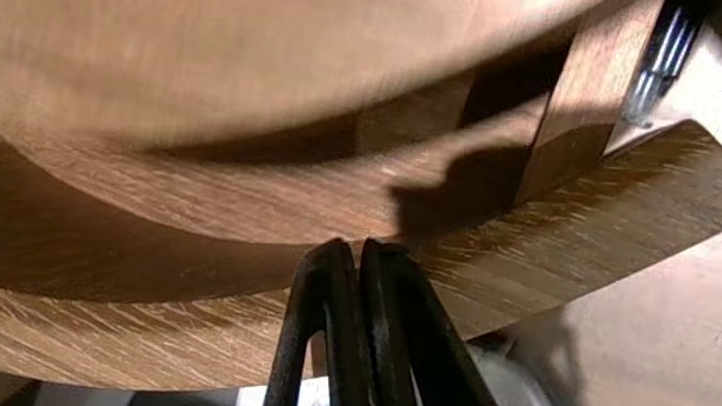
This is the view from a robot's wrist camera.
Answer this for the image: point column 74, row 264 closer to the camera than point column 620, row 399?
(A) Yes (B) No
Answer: A
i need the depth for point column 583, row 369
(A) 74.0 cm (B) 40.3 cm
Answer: A
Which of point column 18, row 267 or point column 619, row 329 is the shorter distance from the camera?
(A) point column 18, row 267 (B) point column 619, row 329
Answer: A
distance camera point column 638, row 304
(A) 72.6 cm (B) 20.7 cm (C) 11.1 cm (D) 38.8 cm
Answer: A
